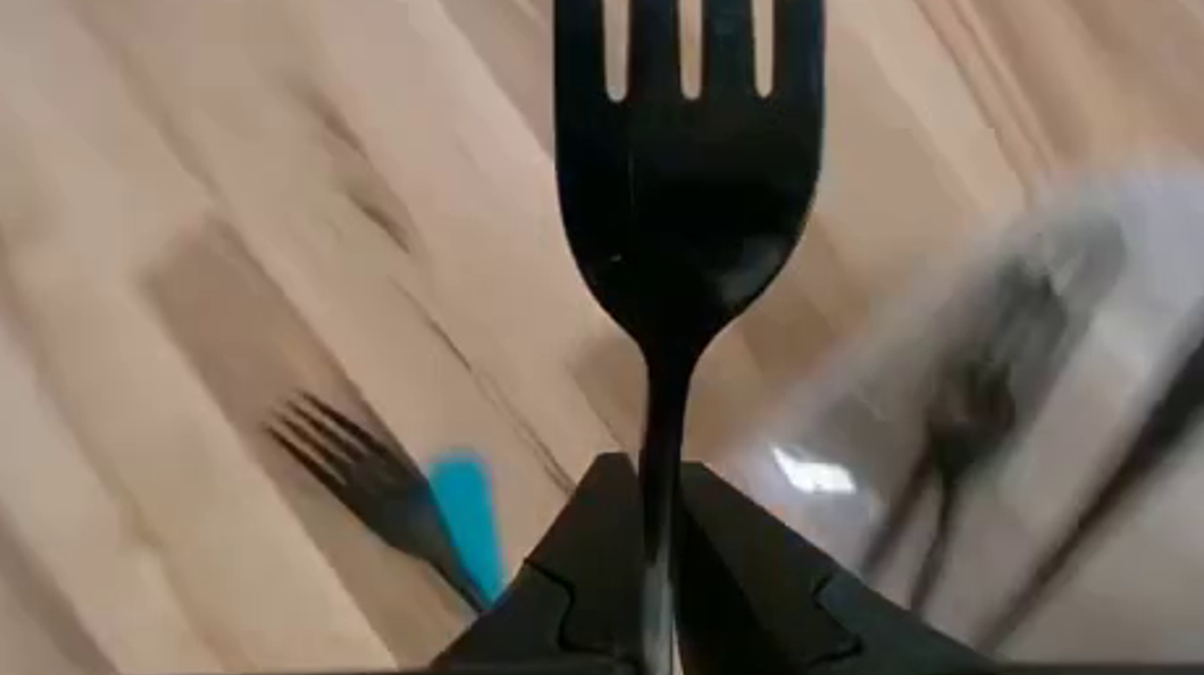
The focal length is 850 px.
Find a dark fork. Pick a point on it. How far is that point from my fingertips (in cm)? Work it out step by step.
Where the fingertips would meet: pixel (674, 490), depth: about 10.9 cm
Dark fork: pixel (362, 469), depth: about 26.5 cm
Ahead = object depth - fingertip depth = 26.5 - 10.9 = 15.6 cm
Right of the fingertips: about -8.2 cm
Down from the fingertips: about 2.0 cm
Total distance = sqrt(ahead^2 + right^2 + down^2) = sqrt(15.6^2 + (-8.2)^2 + 2.0^2) = 17.7 cm
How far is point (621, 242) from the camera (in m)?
0.092
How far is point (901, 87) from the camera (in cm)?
23.1
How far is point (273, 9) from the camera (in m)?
0.257
